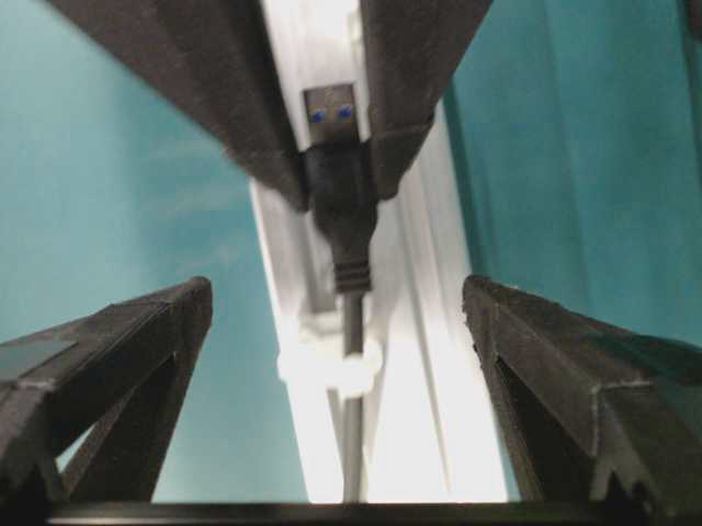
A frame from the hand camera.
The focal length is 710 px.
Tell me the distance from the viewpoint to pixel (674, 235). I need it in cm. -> about 24 cm
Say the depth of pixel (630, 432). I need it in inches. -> about 3 in
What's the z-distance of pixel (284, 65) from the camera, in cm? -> about 21 cm
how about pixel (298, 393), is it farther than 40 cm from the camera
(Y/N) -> N
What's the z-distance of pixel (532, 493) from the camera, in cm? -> about 11 cm
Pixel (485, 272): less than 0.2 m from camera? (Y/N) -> N
